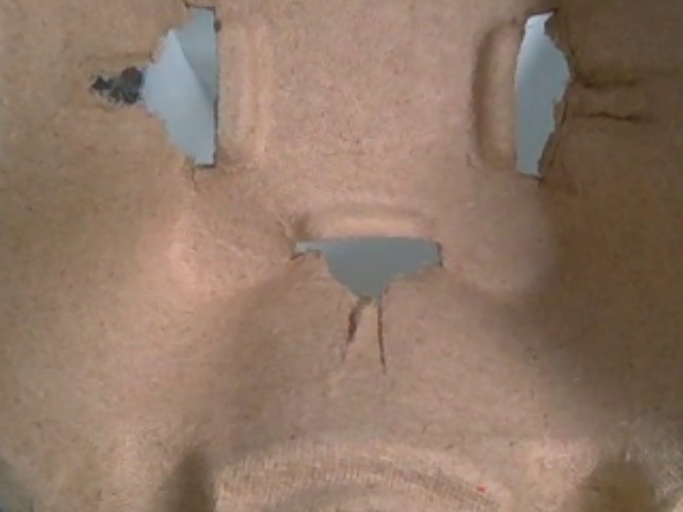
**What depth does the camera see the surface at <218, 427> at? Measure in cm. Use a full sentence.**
The distance between the lens and the surface at <218, 427> is 9.3 cm.

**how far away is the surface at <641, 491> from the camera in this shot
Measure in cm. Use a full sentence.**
The range from the camera to the surface at <641, 491> is 8.7 cm.

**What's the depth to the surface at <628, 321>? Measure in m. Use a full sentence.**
From the viewpoint of this photo, the surface at <628, 321> is 0.097 m away.

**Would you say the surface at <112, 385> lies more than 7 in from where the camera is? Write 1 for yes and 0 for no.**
0

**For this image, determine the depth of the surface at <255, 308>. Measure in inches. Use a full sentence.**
Seen from the camera, the surface at <255, 308> lies at a depth of 4.3 in.

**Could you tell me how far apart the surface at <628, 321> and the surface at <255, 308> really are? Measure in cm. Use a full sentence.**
A string stretched from the surface at <628, 321> to the surface at <255, 308> would measure 4.7 cm.

